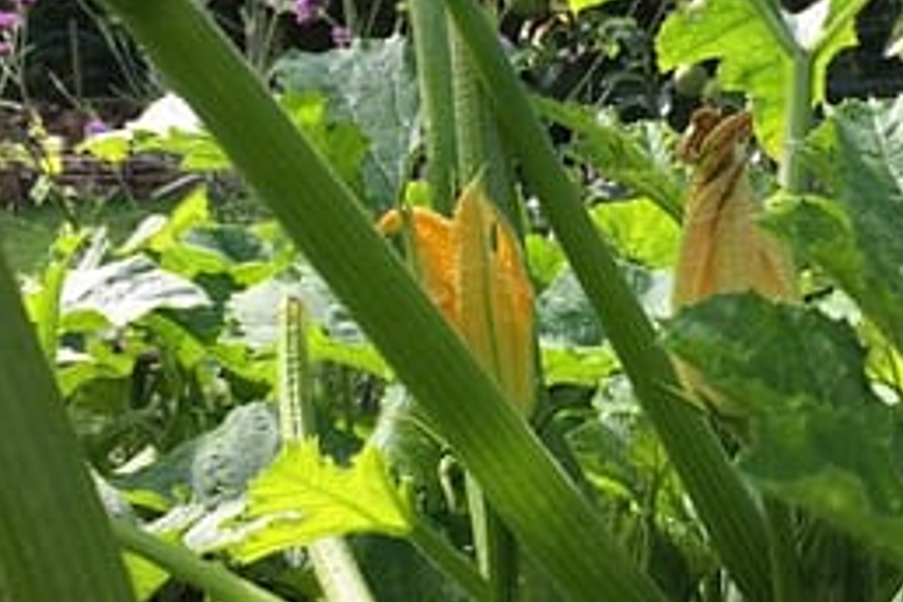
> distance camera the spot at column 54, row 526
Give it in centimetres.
Roughly 92.6 centimetres
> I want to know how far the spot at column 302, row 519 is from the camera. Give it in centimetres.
Roughly 122.7 centimetres
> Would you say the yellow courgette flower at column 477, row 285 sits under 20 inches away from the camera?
No
